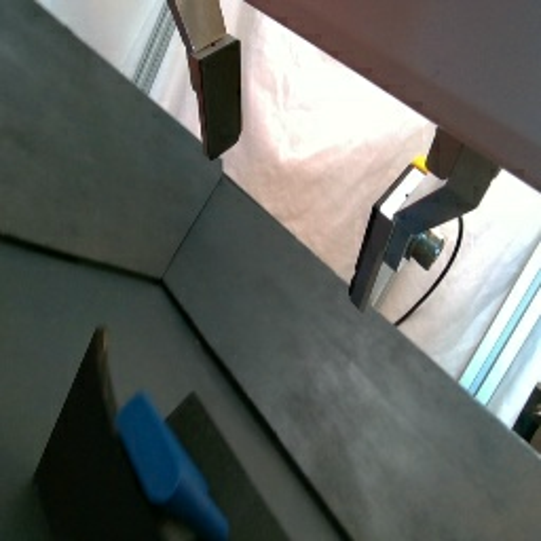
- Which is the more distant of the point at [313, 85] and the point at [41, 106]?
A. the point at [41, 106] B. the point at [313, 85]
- B
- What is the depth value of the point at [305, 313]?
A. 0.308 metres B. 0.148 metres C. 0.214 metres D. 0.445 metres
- D
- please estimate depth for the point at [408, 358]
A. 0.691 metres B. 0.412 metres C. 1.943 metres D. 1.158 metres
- B
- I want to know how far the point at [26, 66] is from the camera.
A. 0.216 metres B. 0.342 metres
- B
